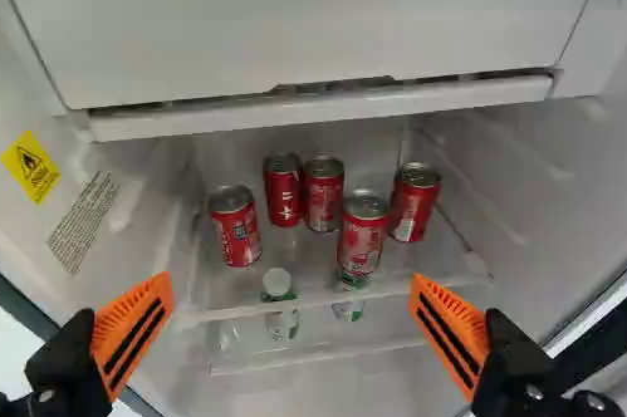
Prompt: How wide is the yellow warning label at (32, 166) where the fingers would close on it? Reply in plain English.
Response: Around 3.2 centimeters across.

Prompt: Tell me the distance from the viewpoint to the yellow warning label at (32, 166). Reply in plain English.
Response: 16.5 centimeters from the camera.

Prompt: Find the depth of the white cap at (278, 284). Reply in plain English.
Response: Around 42.6 centimeters.

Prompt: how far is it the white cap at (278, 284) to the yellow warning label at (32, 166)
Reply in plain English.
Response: My estimate is 31.5 centimeters.

